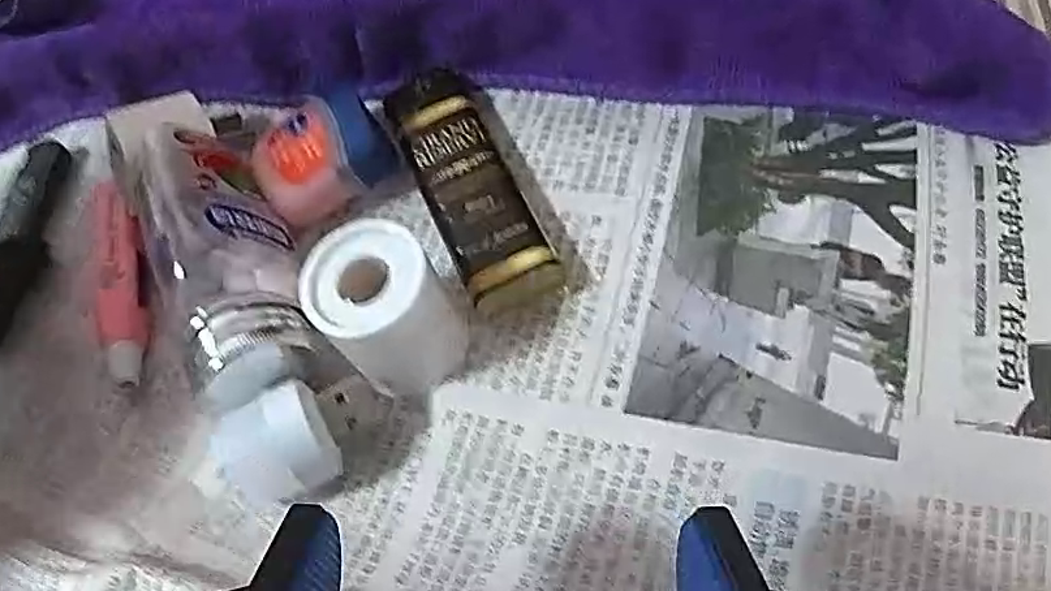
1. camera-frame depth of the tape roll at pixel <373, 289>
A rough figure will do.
That's 0.17 m.
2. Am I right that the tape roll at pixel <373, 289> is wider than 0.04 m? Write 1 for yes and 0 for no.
0
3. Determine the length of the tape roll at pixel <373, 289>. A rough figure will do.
About 0.04 m.
